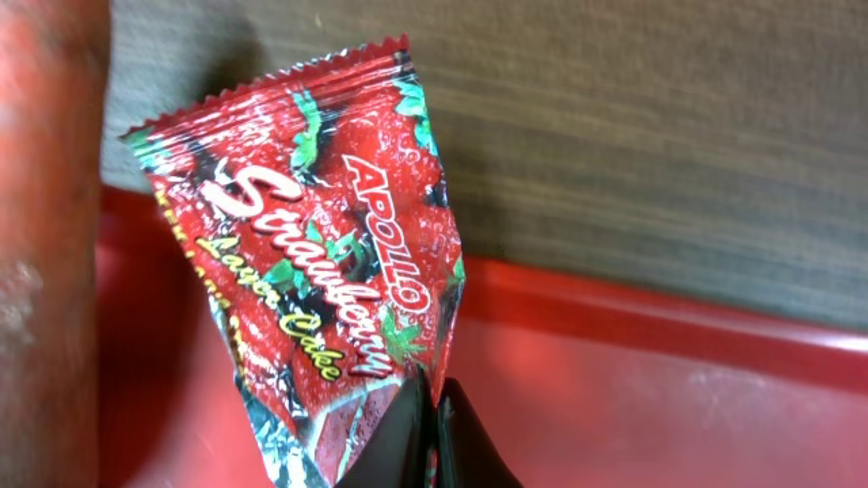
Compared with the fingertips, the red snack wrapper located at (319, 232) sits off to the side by 2.2 cm to the left.
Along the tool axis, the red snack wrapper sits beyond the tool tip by 1.0 cm.
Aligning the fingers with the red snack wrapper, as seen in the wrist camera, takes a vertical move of 3.5 cm up.
